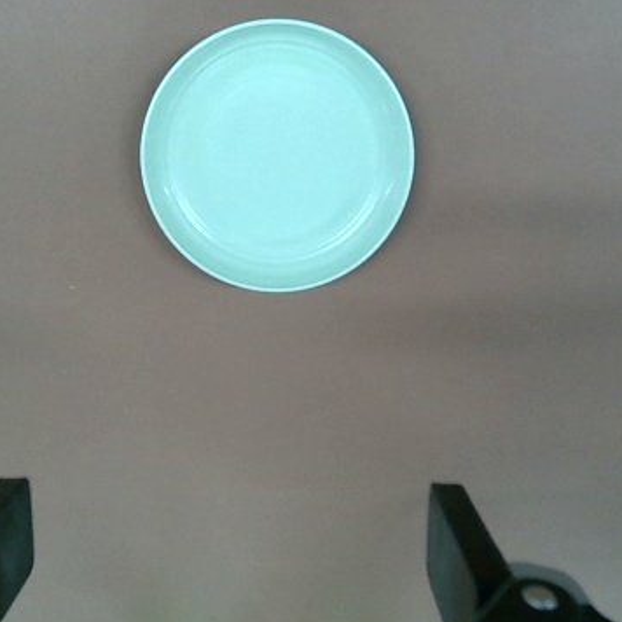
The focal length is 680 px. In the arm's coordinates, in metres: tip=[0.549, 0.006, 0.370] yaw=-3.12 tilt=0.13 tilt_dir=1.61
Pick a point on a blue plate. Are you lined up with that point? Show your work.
Blue plate: pixel (278, 154)
Spot straight below the gripper: (259, 212)
Offset right in the picture ≈ 0.015 m
Offset up in the picture ≈ 0.044 m
Picture right, in the arm's axes = (cos(yaw), sin(yaw)) = (cos(-3.12), sin(-3.12)) = (-1.000, -0.022)
Picture up, in the arm's axes = (-sin(yaw), cos(yaw)) = (0.022, -1.000)
Move = offset right × picture right + offset up × picture up = 0.015 × (-1.000, -0.022) + 0.044 × (0.022, -1.000) = (-0.014, -0.044) m
New position = tip + move = (0.549, 0.006) + (-0.014, -0.044) = (0.535, -0.038) m
Length of the move = √((-0.014)² + (-0.044)²) = 0.046 m
Lined up (within 0.02 m)? 0.046 ≥ 0.02, so no
